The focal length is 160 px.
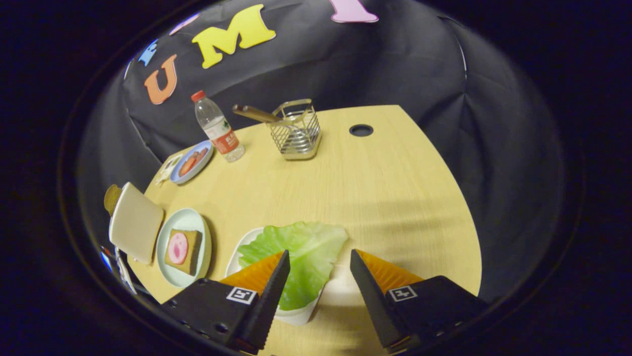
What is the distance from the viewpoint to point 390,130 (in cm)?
33.2

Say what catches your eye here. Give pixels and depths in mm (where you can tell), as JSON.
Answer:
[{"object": "clear plastic bottle", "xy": [217, 127]}, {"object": "bread", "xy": [183, 251]}, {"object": "shiny wire-metal basket", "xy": [295, 133]}, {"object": "pale wood-grain table", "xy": [396, 198], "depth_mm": 211}, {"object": "crinkled green lettuce leaf", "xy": [305, 249], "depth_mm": 181}]

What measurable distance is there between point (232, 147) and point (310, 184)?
246 mm

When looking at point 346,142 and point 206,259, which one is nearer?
point 206,259

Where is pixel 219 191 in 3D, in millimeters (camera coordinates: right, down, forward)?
(-218, 33, 320)

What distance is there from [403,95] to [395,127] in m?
0.307

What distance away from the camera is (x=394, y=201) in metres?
0.210

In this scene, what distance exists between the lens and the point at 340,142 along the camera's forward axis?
0.339m

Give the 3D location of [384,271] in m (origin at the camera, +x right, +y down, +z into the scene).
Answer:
(0.048, 0.076, 0.090)

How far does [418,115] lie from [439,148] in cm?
22.6

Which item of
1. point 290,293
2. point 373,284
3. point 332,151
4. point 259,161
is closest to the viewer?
point 373,284

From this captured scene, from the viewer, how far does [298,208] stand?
0.240 meters

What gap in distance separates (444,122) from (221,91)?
3.184 ft

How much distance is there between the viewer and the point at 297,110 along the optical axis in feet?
1.925

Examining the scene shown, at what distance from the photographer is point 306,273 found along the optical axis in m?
0.157

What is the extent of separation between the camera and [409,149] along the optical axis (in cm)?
27.7

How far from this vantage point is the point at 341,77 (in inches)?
18.58
